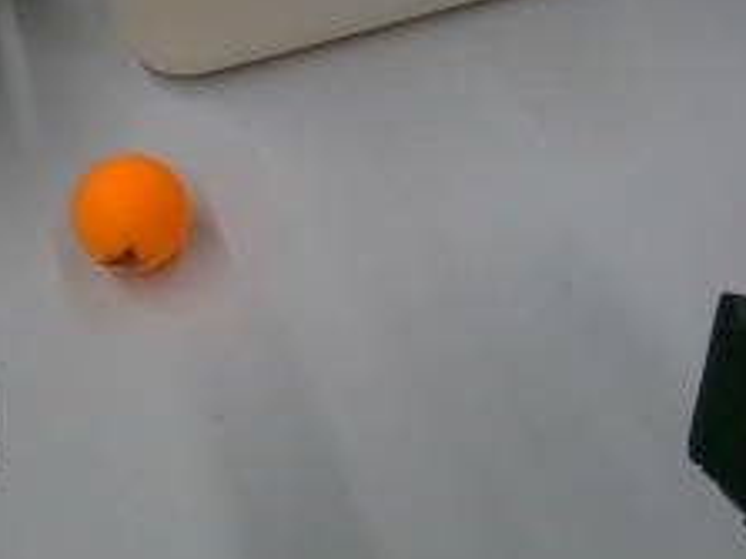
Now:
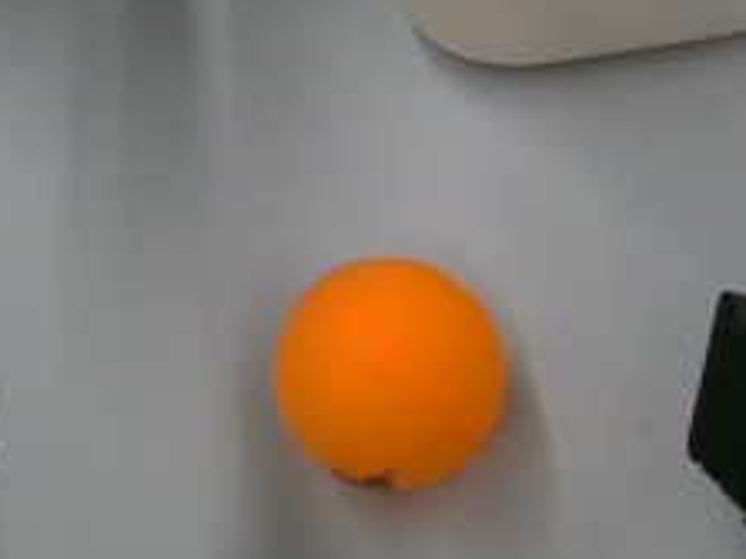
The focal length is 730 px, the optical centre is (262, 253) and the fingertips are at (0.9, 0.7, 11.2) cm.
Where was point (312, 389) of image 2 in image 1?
[87, 215]
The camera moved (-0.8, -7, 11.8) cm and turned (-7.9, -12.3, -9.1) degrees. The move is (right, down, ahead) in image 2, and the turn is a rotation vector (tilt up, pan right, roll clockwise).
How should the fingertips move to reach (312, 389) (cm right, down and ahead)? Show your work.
Same point in image 1: (87, 215)
Lens distortion: small
Corrected for the turn = (87, 215) rotated by (7.9, 12.3, 9.1) degrees = (261, 100)
Shift in y = 100 - 389 = -289 px
Pixels from centre = 100 - 253 = -153 px
Depth = (focal length × move down - pixels from centre × move ahead) / shift = (730 × (-7) - (-153) × 11.8) / (-289) = (-5110 - (-1805.4)) / (-289) = -3304.6 / (-289) = 11.4 cm
Right of the camera = (x - centre x) × depth / focal length = (312 - 262) × 11.4 / 730 = 0.8 cm
Down from the camera = (y - centre y) × depth / focal length = (389 - 253) × 11.4 / 730 = 2.1 cm
Offset = (right, down, depth) - fingertips = (0.8, 2.1, 11.4) - (0.9, 0.7, 11.2) = (-0.1, 1.4, 0.2) cm
If I closed now, would that point be between the fingertips? maybe
